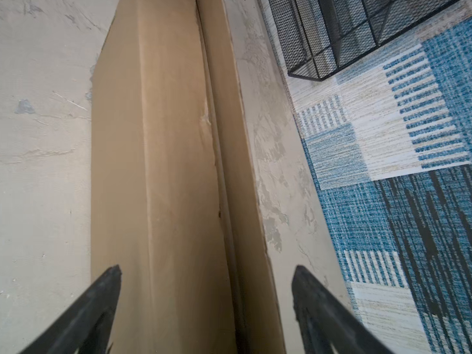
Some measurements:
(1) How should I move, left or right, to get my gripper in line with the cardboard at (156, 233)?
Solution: left
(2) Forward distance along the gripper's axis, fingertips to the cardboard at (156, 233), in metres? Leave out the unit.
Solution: 0.024
